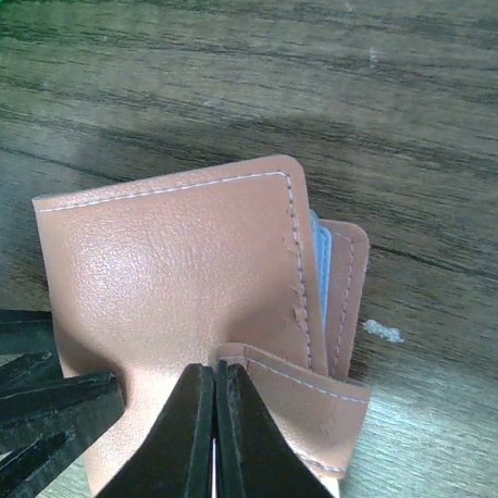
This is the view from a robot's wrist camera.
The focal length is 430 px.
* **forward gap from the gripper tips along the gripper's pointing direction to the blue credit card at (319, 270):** 0.4 inches.
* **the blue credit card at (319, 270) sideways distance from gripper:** Right by 0.9 inches.
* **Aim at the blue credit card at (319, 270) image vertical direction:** Up.
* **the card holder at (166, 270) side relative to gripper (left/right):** Left.
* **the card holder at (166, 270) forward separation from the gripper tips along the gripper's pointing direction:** 0.6 inches.
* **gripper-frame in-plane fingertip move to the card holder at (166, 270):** Left by 0.5 inches, up by 0.8 inches.
